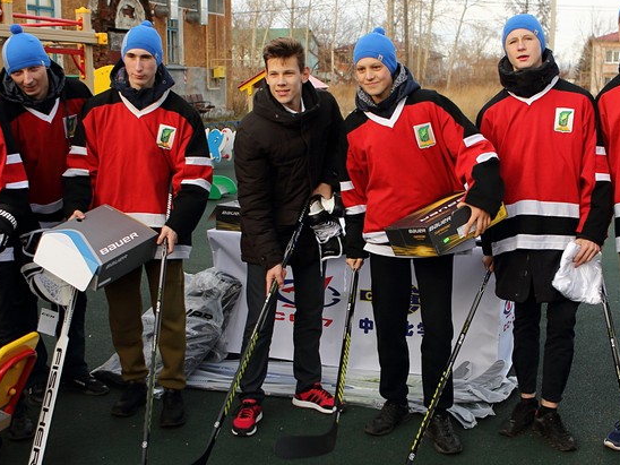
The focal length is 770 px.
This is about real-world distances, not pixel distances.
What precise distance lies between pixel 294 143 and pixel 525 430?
5.84 feet

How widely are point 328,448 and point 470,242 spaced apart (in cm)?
113

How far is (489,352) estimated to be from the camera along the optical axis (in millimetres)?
4285

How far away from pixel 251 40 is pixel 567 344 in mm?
34085

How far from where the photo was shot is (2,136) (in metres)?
3.58

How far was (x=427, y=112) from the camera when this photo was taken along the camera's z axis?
11.2 feet

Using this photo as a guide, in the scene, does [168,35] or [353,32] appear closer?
[168,35]

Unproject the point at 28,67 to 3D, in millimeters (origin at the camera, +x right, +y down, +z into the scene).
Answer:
(-1361, -802, 3896)

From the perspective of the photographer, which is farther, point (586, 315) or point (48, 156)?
point (586, 315)

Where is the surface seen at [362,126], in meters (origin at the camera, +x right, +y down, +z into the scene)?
(0.24, -0.48, 3.49)

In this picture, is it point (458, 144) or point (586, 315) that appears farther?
point (586, 315)

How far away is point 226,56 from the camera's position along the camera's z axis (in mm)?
28524

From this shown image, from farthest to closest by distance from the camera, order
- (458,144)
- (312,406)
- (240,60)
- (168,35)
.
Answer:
(240,60) → (168,35) → (312,406) → (458,144)

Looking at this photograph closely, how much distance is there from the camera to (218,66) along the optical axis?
2778 centimetres

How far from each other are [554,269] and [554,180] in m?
0.40

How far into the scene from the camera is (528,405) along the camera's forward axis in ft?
12.1

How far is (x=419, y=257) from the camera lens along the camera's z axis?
3.37m

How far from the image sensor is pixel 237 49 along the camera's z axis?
34.0 meters

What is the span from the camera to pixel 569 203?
339cm

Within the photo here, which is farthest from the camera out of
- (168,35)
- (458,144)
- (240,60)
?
(240,60)

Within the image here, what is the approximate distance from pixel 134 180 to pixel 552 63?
201 centimetres

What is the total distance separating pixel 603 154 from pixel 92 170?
7.90 feet

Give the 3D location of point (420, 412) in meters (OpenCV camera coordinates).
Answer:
(0.57, 0.93, 3.94)
